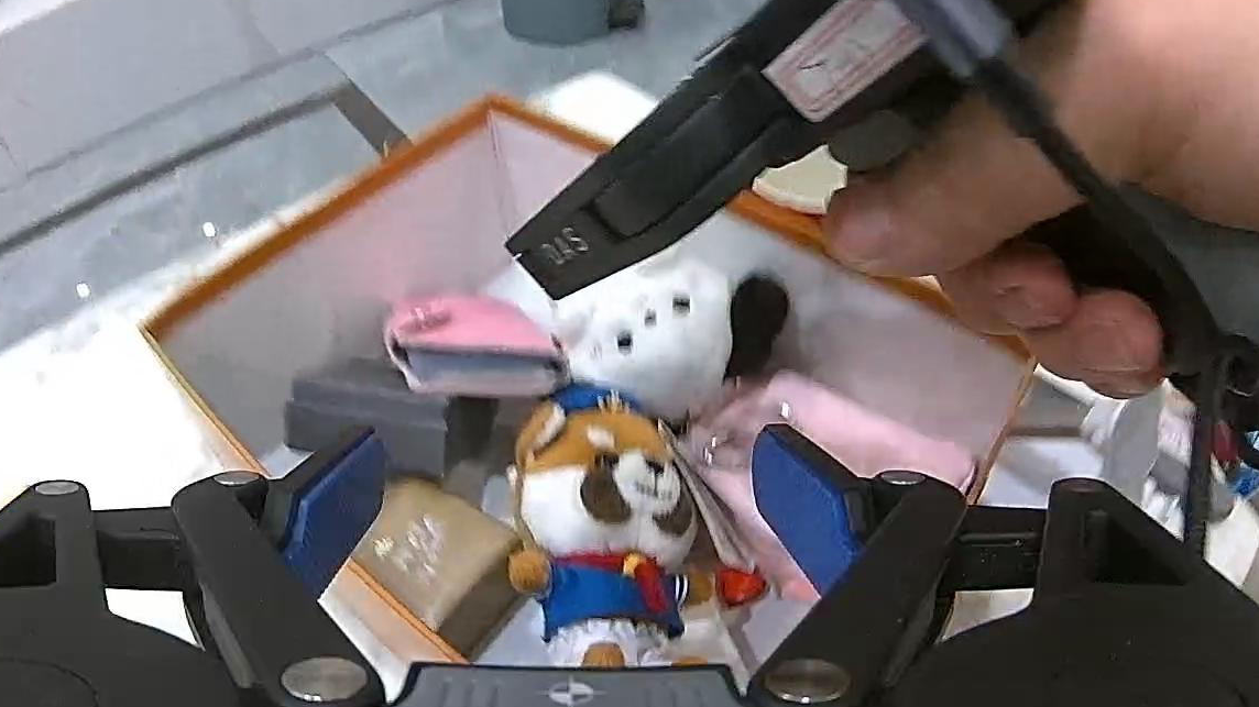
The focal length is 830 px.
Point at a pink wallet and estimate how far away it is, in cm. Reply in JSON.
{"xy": [471, 345], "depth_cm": 33.8}
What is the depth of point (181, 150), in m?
1.391
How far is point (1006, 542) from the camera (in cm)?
8.4
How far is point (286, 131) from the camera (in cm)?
139.6
